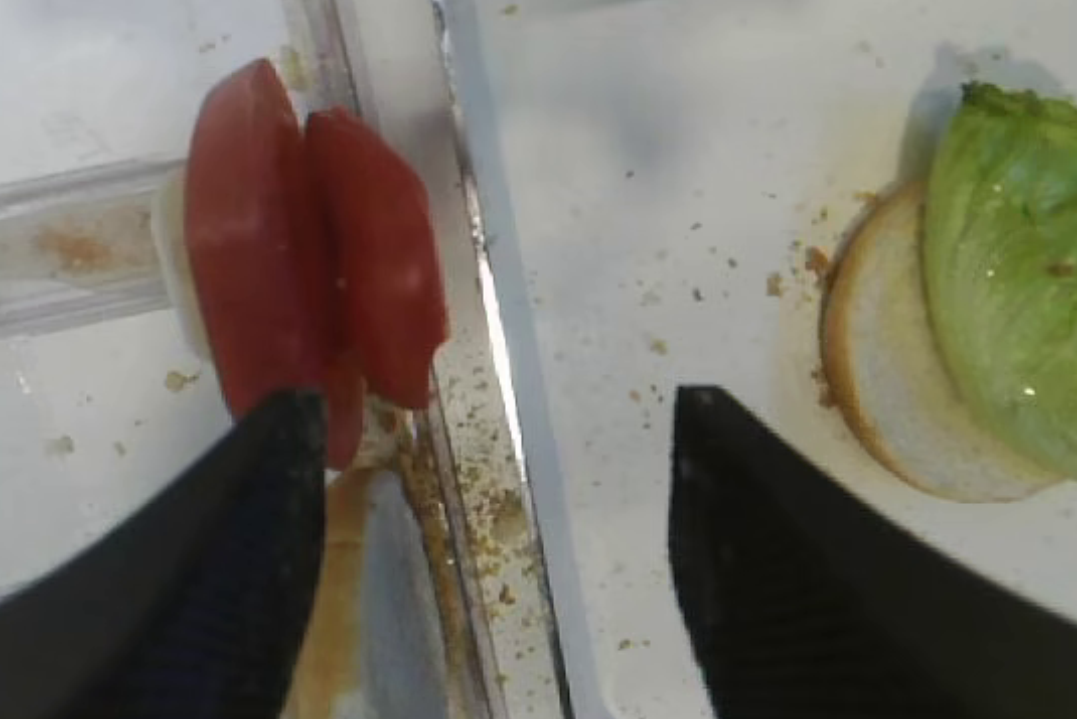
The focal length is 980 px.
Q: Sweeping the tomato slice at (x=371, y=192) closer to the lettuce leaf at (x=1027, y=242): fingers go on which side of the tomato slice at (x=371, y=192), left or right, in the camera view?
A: Left
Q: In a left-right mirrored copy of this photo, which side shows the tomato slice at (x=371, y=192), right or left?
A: Right
